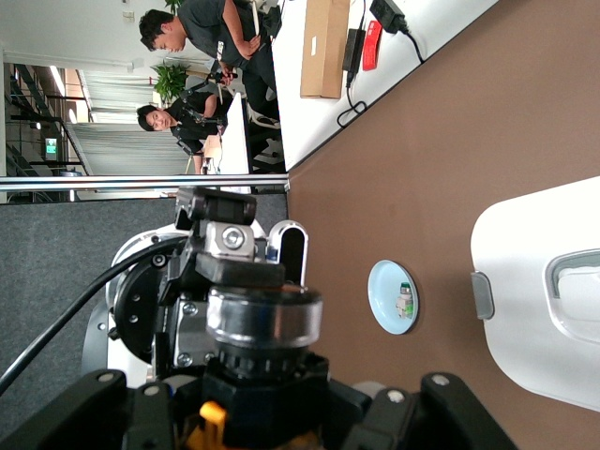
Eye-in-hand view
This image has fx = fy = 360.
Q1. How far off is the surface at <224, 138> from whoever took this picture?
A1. 260.6cm

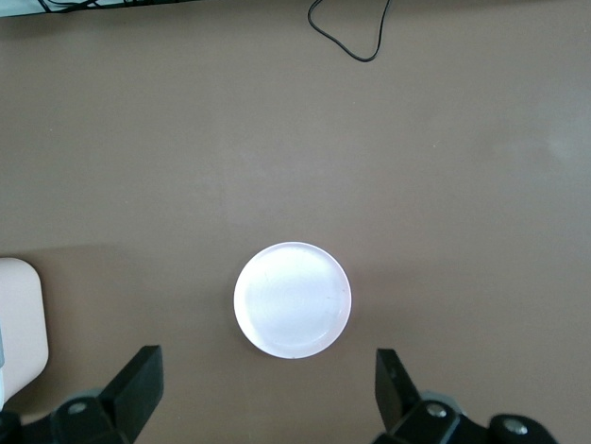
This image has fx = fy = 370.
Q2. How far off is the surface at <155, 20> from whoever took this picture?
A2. 58.8cm

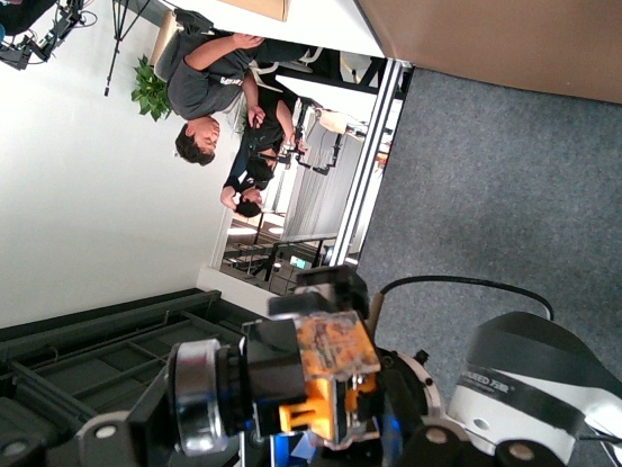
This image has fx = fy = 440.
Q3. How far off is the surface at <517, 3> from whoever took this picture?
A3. 74.4cm

